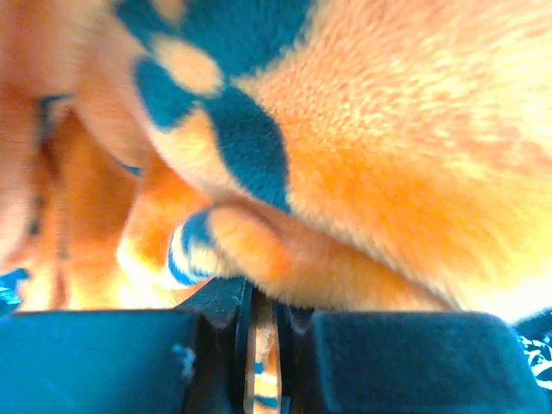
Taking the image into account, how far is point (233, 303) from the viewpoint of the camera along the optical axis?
82 millimetres

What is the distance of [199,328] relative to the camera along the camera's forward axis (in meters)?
0.034

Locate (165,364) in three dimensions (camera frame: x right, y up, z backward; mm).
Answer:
(-10, -14, -31)

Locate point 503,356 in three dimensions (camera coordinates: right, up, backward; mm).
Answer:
(22, -14, -31)

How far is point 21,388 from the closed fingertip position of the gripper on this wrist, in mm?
122

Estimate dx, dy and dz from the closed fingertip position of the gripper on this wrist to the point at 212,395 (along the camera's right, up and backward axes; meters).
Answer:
(-0.005, -0.005, 0.107)

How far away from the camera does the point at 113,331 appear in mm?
33

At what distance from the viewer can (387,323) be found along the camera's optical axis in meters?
0.033

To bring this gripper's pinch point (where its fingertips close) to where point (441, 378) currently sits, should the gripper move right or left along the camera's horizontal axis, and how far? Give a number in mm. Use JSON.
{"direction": "right", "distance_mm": 17}

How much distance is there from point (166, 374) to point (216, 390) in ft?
0.059

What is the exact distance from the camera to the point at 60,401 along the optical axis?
0.095 ft

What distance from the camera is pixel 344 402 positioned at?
0.029 m

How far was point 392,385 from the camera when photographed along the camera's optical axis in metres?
0.029

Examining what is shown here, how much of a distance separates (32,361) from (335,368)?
0.028 m

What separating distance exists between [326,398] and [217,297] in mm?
62

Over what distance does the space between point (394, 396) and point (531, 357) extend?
29.6 centimetres

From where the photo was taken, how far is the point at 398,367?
3.0cm

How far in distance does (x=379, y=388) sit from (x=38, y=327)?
33mm

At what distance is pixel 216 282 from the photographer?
9.9 centimetres

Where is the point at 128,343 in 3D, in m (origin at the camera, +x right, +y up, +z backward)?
(-0.013, -0.013, -0.032)
